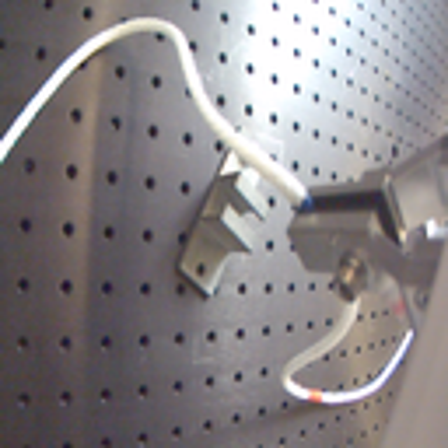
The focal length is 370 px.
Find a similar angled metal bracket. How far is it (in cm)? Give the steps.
Position in the image: (222, 229)
Endpoints: (201, 217), (252, 240)
Size in pixels = sqrt((252 - 201)**2 + (240 - 217)**2) = 56 px
Physical size ~ 3.4 cm
Depth = focal length * physical size / size in pixels = 370 * 3.4 / 56 = 22.5 cm
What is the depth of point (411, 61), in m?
0.42
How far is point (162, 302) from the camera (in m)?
0.23
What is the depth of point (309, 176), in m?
0.30
